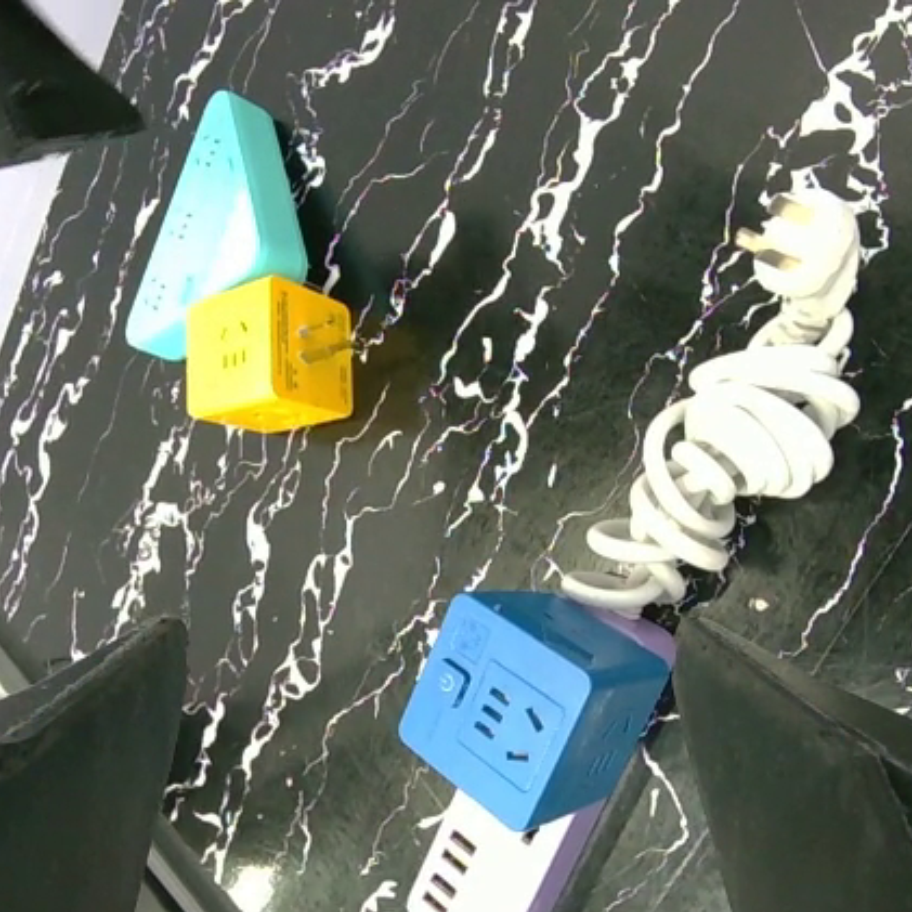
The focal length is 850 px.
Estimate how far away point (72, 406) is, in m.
0.58
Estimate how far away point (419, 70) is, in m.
0.43
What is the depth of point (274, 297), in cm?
39.5
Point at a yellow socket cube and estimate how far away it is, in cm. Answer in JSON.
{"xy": [267, 341], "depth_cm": 39.1}
